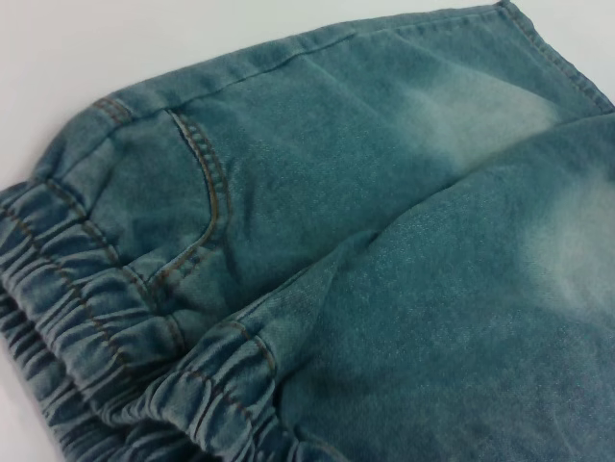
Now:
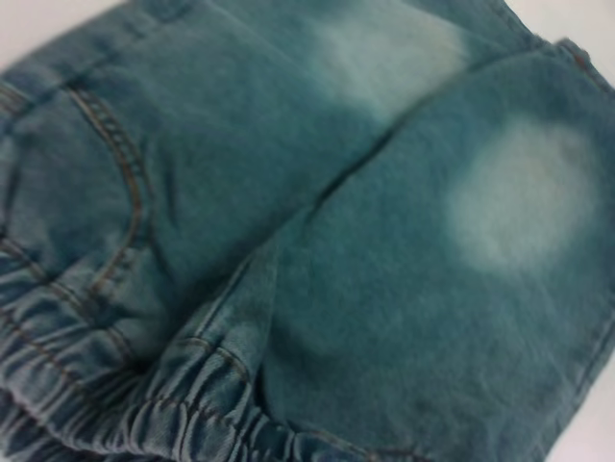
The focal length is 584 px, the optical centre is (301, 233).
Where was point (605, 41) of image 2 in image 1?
out of view
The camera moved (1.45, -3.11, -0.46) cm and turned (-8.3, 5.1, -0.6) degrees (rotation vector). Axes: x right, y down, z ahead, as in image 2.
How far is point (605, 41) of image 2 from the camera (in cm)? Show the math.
In image 1: out of view, so can't triangulate
Estimated depth ≈ 59.3 cm
